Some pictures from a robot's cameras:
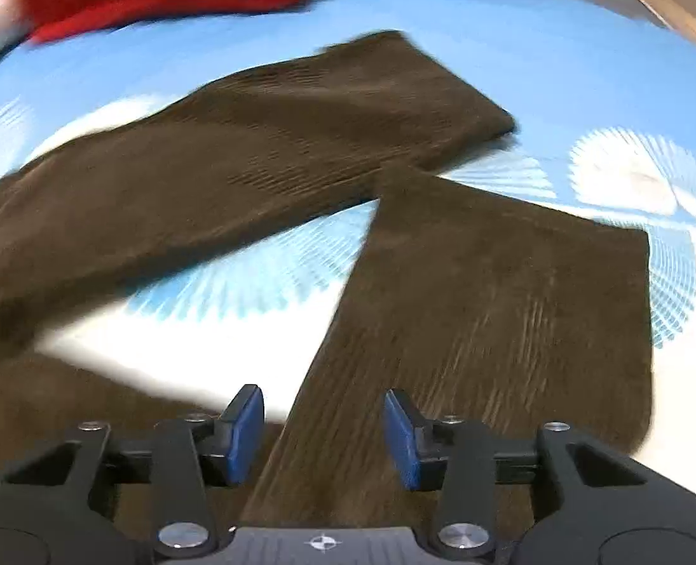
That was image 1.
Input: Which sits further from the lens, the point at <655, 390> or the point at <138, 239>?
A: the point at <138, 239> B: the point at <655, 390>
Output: A: the point at <138, 239>
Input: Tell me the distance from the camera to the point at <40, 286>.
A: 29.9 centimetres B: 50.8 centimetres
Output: A: 29.9 centimetres
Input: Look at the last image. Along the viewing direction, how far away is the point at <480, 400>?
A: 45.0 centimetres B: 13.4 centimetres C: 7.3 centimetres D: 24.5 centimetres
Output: D: 24.5 centimetres
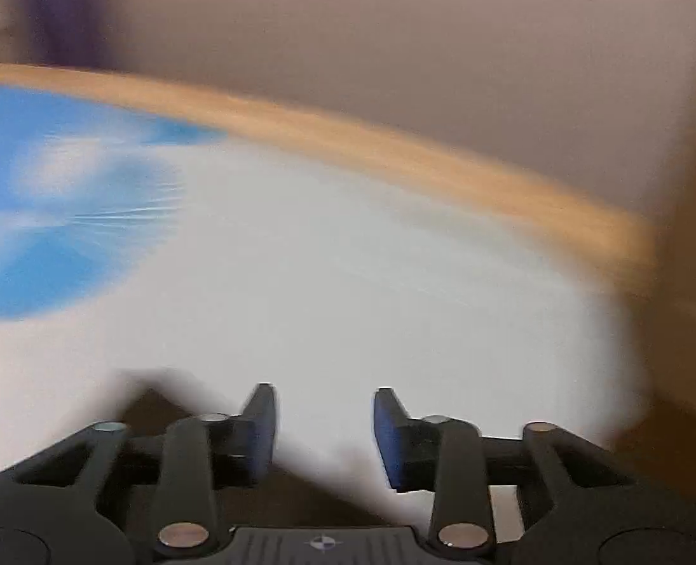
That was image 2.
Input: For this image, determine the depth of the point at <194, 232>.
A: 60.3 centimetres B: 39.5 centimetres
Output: B: 39.5 centimetres
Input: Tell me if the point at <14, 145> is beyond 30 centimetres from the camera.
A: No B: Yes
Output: B: Yes
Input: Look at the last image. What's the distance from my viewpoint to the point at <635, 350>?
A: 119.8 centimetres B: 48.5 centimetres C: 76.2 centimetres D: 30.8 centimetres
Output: D: 30.8 centimetres
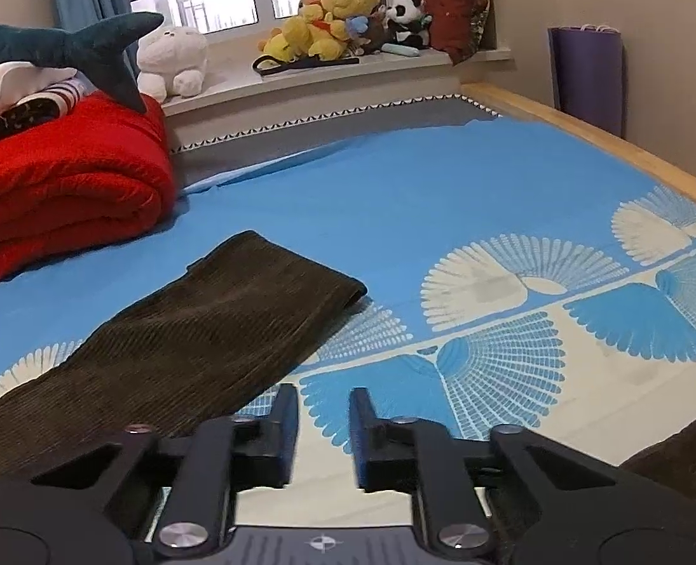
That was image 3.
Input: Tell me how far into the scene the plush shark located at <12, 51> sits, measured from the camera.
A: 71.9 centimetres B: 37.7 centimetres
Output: A: 71.9 centimetres
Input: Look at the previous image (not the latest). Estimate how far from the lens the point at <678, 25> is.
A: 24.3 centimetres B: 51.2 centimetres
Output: B: 51.2 centimetres
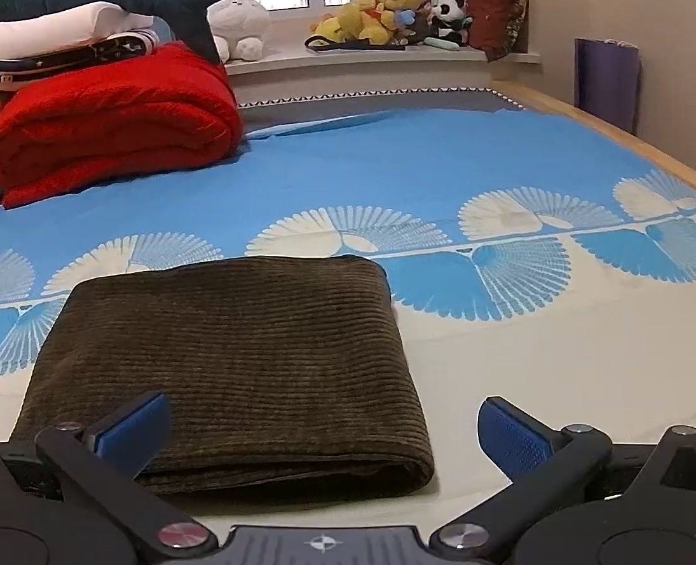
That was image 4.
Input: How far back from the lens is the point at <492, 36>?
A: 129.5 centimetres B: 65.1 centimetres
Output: A: 129.5 centimetres
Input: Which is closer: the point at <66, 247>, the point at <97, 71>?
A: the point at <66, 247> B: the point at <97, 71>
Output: A: the point at <66, 247>
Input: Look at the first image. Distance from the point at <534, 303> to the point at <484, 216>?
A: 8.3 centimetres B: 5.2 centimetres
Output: A: 8.3 centimetres
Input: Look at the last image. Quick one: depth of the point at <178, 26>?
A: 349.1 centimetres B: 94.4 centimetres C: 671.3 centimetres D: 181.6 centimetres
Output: B: 94.4 centimetres
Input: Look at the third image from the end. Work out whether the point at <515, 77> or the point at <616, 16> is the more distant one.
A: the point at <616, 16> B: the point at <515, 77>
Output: B: the point at <515, 77>
